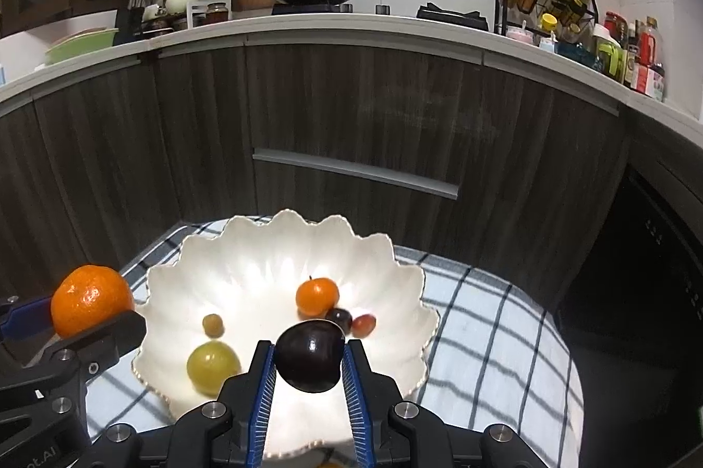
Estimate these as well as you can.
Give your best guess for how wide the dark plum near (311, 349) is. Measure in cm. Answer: 2.4
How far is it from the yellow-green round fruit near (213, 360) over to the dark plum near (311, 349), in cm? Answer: 17.2
